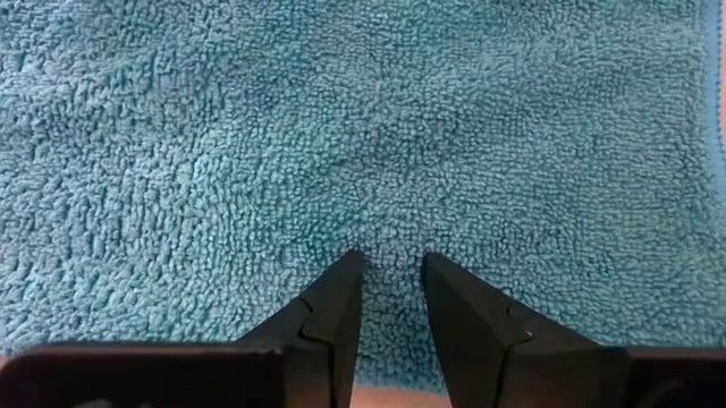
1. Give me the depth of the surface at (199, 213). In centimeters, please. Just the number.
10.9
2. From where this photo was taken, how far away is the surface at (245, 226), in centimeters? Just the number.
10.9
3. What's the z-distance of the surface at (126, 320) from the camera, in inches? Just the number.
4.1
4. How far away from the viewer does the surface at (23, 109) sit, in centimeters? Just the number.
11.0
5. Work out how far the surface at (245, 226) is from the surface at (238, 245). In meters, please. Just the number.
0.006
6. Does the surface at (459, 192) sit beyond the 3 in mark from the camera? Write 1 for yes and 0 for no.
1
